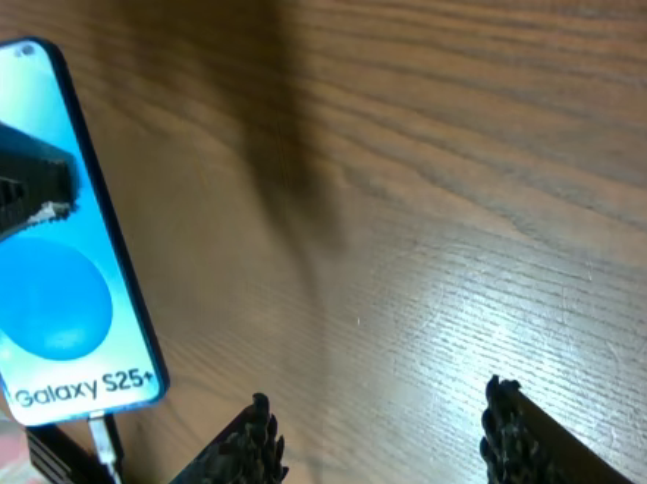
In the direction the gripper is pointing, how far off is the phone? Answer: 10.5 cm
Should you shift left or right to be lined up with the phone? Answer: Left
